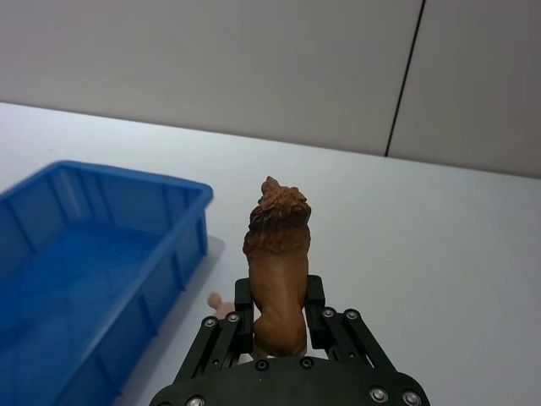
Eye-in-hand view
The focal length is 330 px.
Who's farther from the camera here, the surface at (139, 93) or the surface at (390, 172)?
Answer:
the surface at (139, 93)
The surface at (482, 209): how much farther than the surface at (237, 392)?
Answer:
312 mm
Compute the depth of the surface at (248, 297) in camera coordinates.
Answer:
155 mm
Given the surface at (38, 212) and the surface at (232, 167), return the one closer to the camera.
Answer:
the surface at (38, 212)
